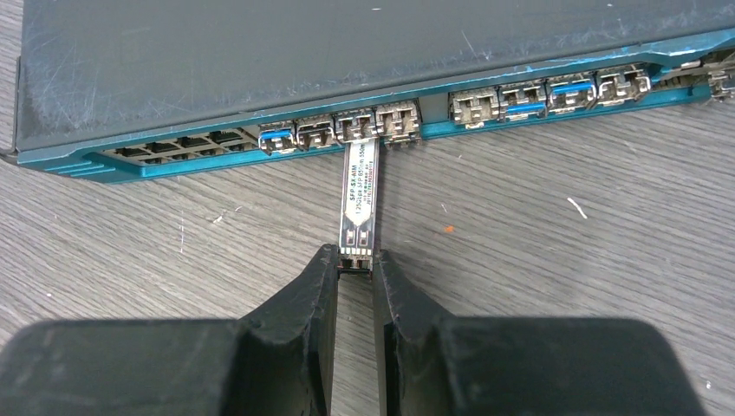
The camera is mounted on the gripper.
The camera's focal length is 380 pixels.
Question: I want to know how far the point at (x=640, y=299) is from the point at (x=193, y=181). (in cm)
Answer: 18.8 cm

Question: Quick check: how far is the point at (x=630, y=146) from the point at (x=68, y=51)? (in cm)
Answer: 21.7 cm

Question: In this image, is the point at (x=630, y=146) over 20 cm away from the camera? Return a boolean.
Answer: false

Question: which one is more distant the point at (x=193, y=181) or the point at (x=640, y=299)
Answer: the point at (x=193, y=181)

